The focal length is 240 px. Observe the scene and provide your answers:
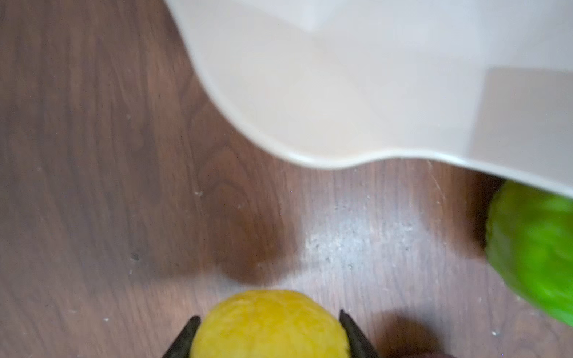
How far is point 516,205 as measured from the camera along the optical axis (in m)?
0.11

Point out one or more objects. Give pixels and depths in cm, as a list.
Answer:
- yellow fruit (270,345): 6.0 cm

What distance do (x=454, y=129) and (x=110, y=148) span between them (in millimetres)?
130

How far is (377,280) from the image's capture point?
0.443ft

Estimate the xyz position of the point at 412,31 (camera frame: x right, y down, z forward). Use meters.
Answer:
(0.045, -0.050, 0.093)

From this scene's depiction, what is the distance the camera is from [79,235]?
0.361ft

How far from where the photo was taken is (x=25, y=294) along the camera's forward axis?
0.11m

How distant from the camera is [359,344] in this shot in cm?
6.8

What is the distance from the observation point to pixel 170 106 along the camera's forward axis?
105 millimetres

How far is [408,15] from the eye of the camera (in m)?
0.09

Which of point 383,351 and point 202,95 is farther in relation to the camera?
point 383,351

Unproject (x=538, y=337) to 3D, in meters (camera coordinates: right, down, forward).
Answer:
(0.154, 0.091, 0.158)

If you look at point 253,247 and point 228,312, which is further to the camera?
point 253,247

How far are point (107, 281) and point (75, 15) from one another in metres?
0.11

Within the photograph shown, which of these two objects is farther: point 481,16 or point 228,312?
point 481,16

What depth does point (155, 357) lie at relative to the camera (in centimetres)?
12.7

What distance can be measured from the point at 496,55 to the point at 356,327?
9.8 centimetres

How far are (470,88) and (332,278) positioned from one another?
9.8 cm
